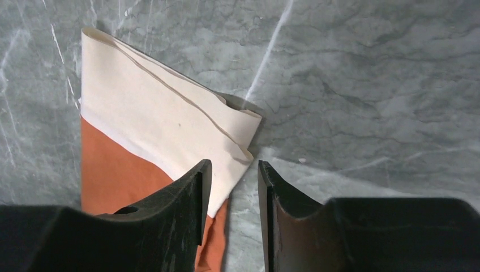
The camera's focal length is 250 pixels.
Q1. From fingertips to the orange cloth @ (122, 178), what's the distance, in inches? Return JSON.
A1. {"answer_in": 5.8}

